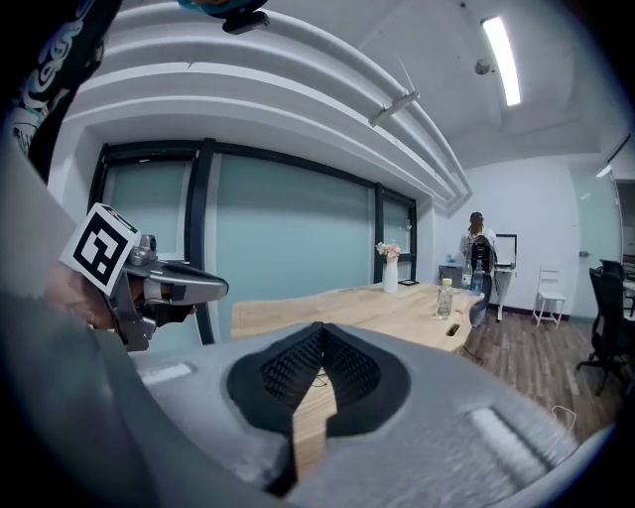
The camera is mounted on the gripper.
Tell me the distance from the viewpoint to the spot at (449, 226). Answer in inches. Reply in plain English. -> 93.4 in from the camera.
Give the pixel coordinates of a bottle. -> (445, 299)
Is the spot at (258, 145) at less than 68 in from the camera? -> yes
